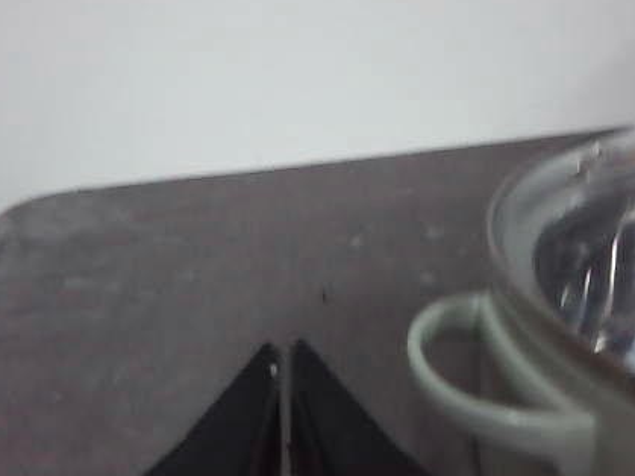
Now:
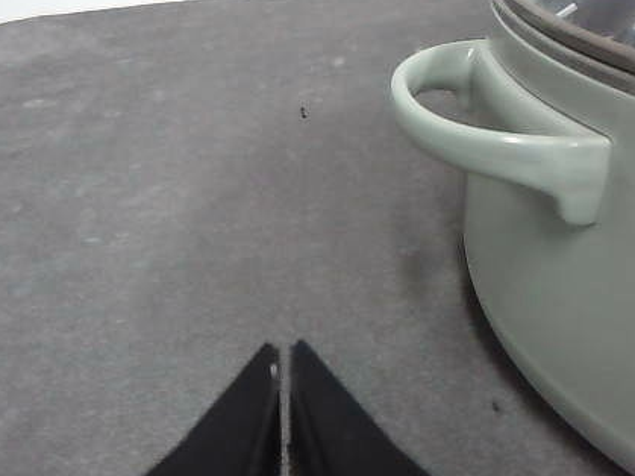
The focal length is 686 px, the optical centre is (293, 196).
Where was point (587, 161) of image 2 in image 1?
[576, 434]
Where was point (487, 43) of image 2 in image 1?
[488, 299]
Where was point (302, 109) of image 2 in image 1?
[323, 292]
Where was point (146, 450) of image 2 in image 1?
out of view
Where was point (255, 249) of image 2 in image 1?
hidden
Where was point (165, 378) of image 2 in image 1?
out of view
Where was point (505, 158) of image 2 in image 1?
[507, 430]
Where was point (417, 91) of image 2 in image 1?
[430, 343]
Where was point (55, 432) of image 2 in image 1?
out of view
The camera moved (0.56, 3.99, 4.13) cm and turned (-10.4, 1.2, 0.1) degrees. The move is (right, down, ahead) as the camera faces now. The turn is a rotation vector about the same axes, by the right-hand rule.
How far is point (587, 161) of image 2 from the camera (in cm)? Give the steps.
In image 1: (576, 434)
Lens distortion: small
With the camera's turn undone = (576, 434) rotated by (10.4, -1.2, -0.1) degrees = (548, 300)
Shift in y = 300 - 161 = 139 px
Pixels from centre = 300 - 196 = 104 px
Depth = (focal length × move down - pixels from centre × move ahead) / shift = (686 × 3.99 - 104 × 4.13) / 139 = (2737.14 - 429.52) / 139 = 2307.62 / 139 = 16.6 cm
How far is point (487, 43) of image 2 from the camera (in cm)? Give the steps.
In image 1: (488, 299)
Lens distortion: small
With the camera's turn undone = (488, 299) rotated by (10.4, -1.2, -0.1) degrees = (471, 173)
Shift in y = 173 - 43 = 130 px
Pixels from centre = 173 - 196 = -23 px
Depth = (focal length × move down - pixels from centre × move ahead) / shift = (686 × 3.99 - (-23) × 4.13) / 130 = (2737.14 - (-94.99)) / 130 = 2832.13 / 130 = 21.8 cm
